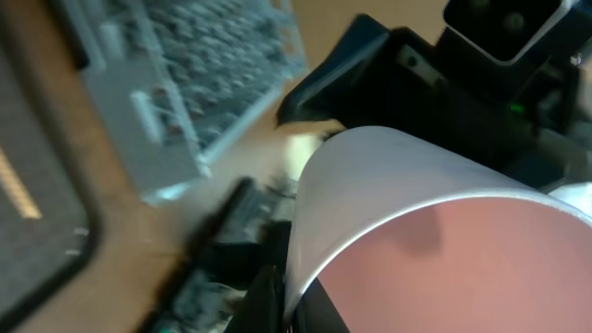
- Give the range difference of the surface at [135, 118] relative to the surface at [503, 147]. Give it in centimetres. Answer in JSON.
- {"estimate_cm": 20.1}
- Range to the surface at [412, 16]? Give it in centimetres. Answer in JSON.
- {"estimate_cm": 78.5}
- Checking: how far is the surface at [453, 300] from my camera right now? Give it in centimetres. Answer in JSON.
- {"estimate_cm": 11.8}
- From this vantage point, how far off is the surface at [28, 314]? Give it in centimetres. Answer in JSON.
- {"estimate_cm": 29.4}
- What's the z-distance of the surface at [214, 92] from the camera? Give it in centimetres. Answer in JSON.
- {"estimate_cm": 58.0}
